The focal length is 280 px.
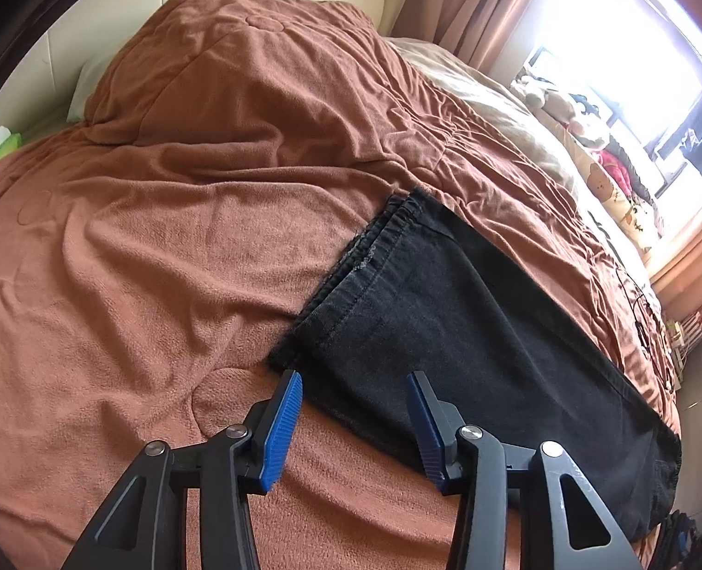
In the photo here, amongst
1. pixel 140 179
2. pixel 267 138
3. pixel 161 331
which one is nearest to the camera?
pixel 161 331

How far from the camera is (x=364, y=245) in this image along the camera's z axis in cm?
24.6

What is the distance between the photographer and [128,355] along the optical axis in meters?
0.128

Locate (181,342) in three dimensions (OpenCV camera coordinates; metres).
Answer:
(-0.105, 0.034, 0.149)

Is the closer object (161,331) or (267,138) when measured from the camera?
(161,331)

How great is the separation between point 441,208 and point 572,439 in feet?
0.989

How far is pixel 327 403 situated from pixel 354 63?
445 mm

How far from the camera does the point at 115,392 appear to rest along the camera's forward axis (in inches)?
4.51

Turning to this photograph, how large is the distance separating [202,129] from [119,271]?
15.7cm

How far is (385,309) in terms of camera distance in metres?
0.213

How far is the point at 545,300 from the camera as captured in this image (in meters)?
0.293

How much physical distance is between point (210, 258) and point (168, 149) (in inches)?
5.25

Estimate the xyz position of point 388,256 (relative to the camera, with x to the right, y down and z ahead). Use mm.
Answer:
(33, -25, 244)

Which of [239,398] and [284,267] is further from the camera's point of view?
[284,267]

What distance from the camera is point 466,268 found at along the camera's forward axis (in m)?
0.273

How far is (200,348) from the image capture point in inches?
5.86

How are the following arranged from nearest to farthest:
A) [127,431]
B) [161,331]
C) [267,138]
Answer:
[127,431] → [161,331] → [267,138]

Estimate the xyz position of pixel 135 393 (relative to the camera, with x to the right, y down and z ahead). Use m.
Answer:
(-0.127, 0.061, 0.120)

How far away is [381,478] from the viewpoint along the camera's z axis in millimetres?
145

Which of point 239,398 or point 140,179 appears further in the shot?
point 140,179

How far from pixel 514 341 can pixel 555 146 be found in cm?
87.4

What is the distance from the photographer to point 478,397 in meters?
0.196

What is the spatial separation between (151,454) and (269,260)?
0.168 meters
